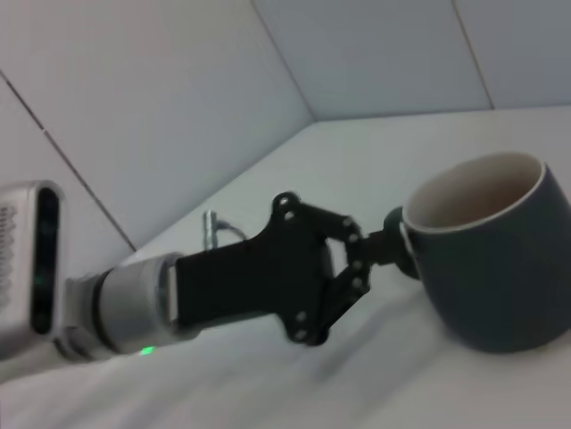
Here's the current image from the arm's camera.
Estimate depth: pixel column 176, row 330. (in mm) 335 mm.
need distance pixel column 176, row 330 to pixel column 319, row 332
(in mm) About 90 mm.
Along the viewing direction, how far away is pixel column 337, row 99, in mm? Depth: 838 mm.
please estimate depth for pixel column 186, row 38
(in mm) It's roughly 826 mm from the lens.
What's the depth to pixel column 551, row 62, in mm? It's 508 mm away.
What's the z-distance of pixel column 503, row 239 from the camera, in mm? The camera is 280 mm from pixel column 503, row 239.
